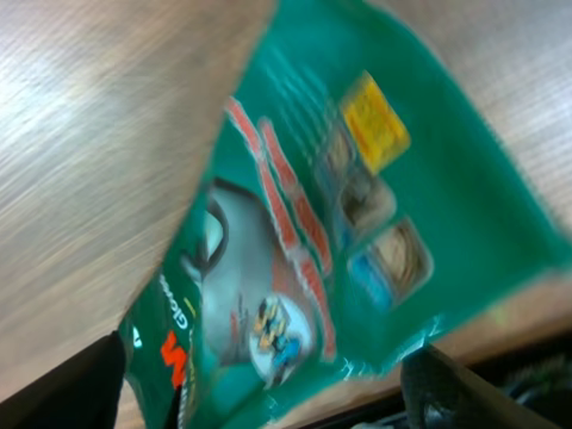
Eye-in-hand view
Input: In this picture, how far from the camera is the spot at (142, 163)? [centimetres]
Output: The spot at (142, 163) sits about 22.9 centimetres away.
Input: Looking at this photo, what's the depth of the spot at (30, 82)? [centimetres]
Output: Depth: 19.9 centimetres.
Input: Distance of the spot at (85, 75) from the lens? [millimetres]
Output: Approximately 199 millimetres.
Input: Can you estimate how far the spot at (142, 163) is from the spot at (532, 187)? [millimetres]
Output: It comes to 243 millimetres.
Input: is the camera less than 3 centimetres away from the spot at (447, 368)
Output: nope
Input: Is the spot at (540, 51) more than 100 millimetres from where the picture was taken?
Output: yep
